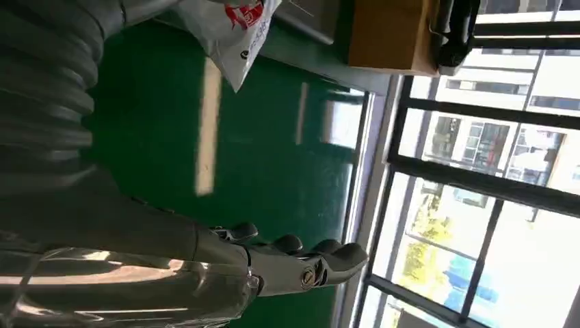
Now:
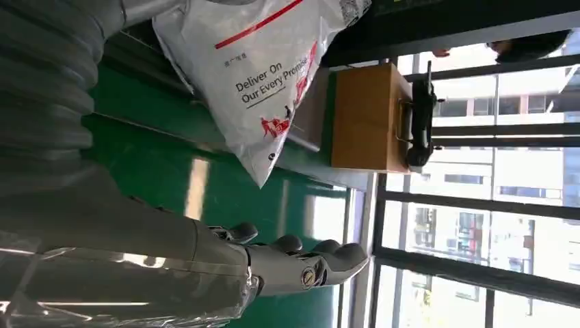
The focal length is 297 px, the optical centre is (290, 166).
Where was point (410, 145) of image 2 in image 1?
[445, 40]
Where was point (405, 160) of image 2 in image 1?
[435, 59]
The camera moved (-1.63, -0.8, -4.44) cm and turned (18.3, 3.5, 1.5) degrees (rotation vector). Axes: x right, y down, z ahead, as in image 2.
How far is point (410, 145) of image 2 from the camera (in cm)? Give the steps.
Same point in image 1: (445, 40)
Lens distortion: small
Corrected for the turn = (445, 40) rotated by (-18.3, -3.5, -1.5) degrees = (410, 140)
Shift in y = 140 - 145 = -5 px, too small to triangulate
Depth by eye ≈ 59.5 cm
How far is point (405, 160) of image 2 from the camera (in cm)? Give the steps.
Same point in image 1: (435, 59)
Lens distortion: small
Corrected for the turn = (435, 59) rotated by (-18.3, -3.5, -1.5) degrees = (404, 156)
Shift in y = 156 - 160 = -4 px, too small to triangulate
Depth by eye ≈ 58.0 cm
